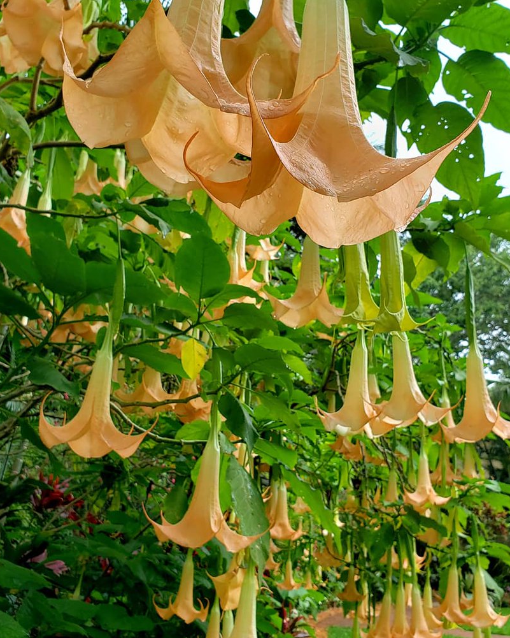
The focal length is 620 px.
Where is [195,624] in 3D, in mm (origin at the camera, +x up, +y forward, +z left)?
(-826, 1667, 162)

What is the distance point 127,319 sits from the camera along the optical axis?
42.2 inches

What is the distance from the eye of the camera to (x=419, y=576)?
30.7ft

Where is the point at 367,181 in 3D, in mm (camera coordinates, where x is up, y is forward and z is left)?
(61, 273, -49)

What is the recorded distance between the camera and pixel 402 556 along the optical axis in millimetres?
2270

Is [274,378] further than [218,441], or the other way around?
[274,378]

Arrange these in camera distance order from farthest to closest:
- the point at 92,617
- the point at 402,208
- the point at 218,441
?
the point at 92,617
the point at 218,441
the point at 402,208

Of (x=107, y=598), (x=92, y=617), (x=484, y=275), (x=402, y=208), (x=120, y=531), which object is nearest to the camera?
(x=402, y=208)

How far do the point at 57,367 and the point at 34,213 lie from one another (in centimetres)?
46

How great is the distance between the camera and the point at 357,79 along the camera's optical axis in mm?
716

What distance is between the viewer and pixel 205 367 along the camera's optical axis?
127 cm

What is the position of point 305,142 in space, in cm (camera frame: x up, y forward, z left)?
(8, 29, -2)

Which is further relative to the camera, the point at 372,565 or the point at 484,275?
the point at 484,275

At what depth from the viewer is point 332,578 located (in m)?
6.79

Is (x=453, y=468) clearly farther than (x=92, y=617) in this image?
Yes

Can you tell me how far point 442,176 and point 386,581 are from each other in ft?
7.04

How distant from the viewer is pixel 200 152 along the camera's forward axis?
36 centimetres

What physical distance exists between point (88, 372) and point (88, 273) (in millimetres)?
684

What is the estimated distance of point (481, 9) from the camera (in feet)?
2.39

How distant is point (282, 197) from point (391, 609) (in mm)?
2562

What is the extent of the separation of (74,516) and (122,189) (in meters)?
1.45

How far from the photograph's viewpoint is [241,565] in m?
1.40

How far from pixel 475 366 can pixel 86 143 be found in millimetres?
776
